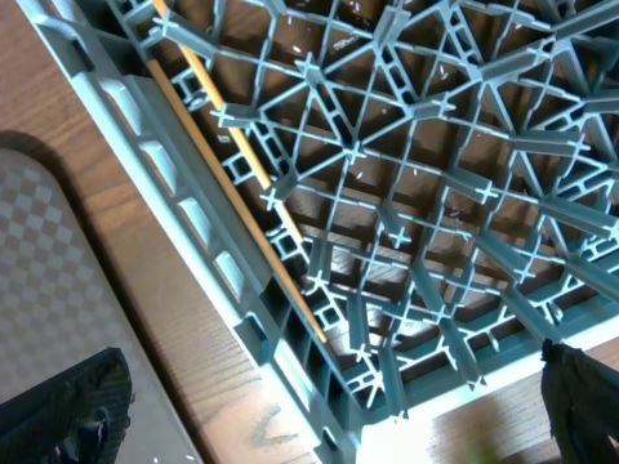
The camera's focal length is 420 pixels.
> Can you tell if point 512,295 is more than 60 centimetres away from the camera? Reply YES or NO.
NO
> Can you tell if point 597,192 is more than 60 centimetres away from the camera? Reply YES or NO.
NO
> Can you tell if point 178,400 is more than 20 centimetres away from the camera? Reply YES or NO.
YES
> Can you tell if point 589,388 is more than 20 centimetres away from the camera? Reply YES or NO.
NO
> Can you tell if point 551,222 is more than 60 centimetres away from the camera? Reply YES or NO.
NO
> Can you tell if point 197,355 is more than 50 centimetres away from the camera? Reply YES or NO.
NO
